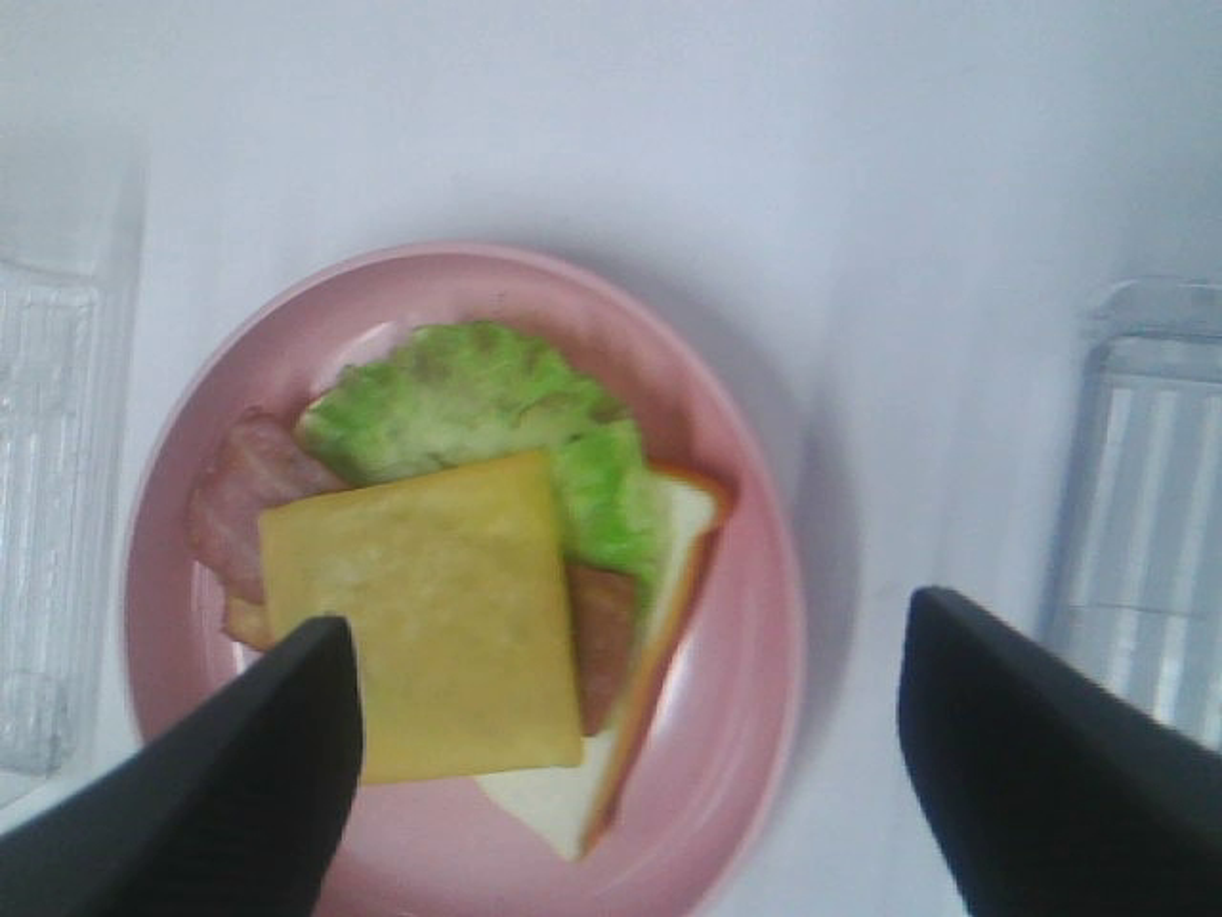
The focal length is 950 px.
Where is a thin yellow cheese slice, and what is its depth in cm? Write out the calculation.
Location: (440, 564)
Endpoints: (402, 481), (439, 777)
Apparent span = sqrt((439 - 402)^2 + (777 - 481)^2) = 298 px
Actual span: about 7.9 cm
Depth = focal length * actual span / apparent span = 950 * 7.9 / 298 = 25.2 cm
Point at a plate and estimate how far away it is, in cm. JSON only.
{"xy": [430, 849], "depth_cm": 29.0}
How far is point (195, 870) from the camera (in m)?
0.078
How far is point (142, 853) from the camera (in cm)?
7.1
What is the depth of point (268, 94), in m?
0.306
